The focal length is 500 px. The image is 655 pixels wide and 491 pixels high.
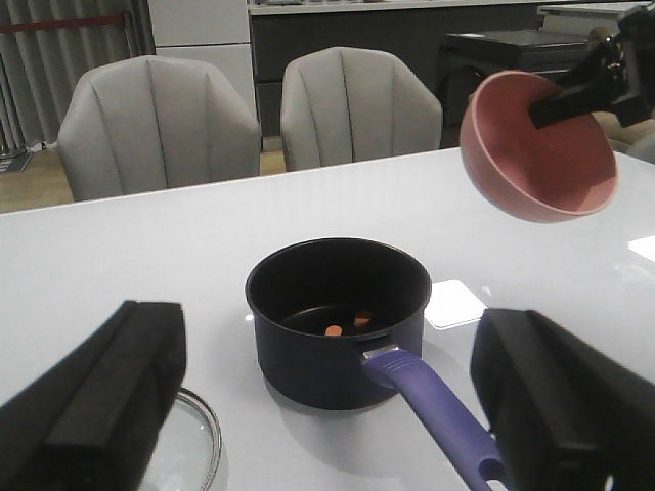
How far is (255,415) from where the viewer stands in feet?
1.427

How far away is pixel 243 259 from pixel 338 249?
0.200 metres

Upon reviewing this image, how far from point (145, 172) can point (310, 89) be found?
1.621 feet

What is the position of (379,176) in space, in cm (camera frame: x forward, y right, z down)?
(94.9, 9.6, -8.8)

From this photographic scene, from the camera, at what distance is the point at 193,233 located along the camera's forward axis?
0.752 m

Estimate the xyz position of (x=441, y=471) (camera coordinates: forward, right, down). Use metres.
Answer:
(0.382, 0.085, 0.187)

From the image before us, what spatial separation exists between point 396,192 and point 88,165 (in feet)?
2.467

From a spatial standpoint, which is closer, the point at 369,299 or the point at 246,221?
the point at 369,299

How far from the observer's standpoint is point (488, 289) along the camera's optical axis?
59.6cm

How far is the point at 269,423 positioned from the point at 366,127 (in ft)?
3.756

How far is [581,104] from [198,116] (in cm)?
108.1

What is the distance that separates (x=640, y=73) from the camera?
35.9cm

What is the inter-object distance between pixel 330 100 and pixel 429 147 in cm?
31.4

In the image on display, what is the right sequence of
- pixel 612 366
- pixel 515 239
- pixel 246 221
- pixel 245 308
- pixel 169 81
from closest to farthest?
pixel 612 366 → pixel 245 308 → pixel 515 239 → pixel 246 221 → pixel 169 81

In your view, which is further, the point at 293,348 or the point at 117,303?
the point at 117,303

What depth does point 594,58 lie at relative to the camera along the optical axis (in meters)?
0.415

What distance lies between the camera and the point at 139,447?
0.282ft

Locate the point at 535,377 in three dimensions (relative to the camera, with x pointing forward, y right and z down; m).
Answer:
(0.086, 0.035, 0.026)

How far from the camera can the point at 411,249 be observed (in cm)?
69.4

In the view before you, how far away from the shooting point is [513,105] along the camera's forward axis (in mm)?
433

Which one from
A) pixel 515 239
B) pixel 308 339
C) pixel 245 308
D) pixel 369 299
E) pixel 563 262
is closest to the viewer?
pixel 308 339

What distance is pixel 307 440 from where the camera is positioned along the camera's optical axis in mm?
410

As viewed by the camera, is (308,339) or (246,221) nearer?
(308,339)
